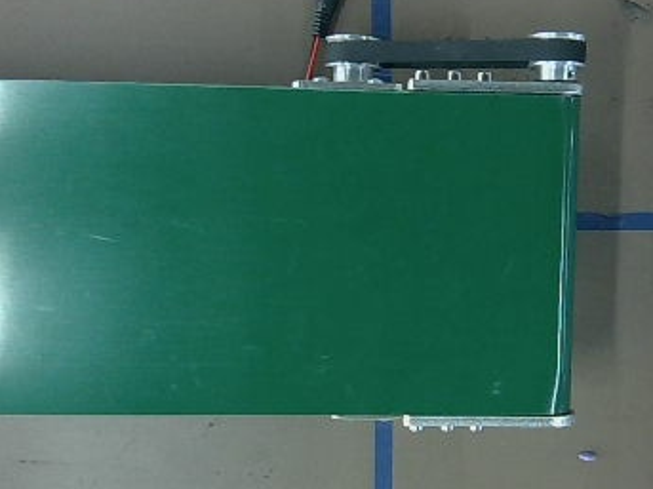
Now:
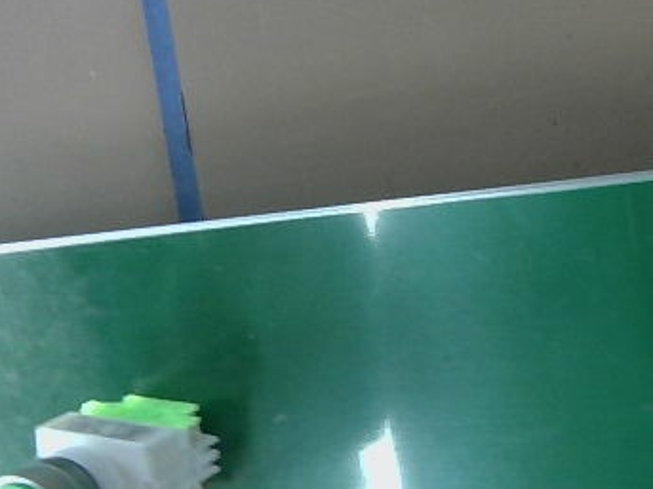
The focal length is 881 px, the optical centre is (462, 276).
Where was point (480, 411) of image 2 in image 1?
[116, 218]
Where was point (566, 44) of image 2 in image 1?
[200, 16]
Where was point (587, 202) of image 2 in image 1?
[195, 96]
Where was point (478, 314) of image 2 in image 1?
[121, 157]
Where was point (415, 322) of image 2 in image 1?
[79, 158]
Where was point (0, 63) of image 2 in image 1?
out of view
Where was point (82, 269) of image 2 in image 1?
out of view
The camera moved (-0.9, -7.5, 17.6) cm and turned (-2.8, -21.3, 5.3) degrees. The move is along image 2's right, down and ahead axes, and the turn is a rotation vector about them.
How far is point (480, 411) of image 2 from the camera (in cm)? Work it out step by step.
Match in image 1: (116, 218)
Lens distortion: small
Corrected for the turn = (116, 218) rotated by (2.8, 21.3, -5.3) degrees = (453, 195)
Parallax in y = 195 - 411 = -216 px
Pixels from centre = 195 - 276 = -81 px
Depth = (focal length × move down - pixels from centre × move ahead) / parallax = (881 × (-7.5) - (-81) × 17.6) / (-216) = (-6607.5 - (-1425.6)) / (-216) = -5181.9 / (-216) = 24.0 cm
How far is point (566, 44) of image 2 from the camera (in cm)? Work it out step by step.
Match in image 1: (200, 16)
Lens distortion: small
Corrected for the turn = (200, 16) rotated by (2.8, 21.3, -5.3) degrees = (509, -10)
Parallax in x = 509 - 566 = -57 px
Pixels from centre = 509 - 462 = 47 px
Depth = (focal length × move right - pixels from centre × move ahead) / parallax = (881 × (-0.9) - 47 × 17.6) / (-57) = (-792.9 - 827.2) / (-57) = -1620.1 / (-57) = 28.4 cm
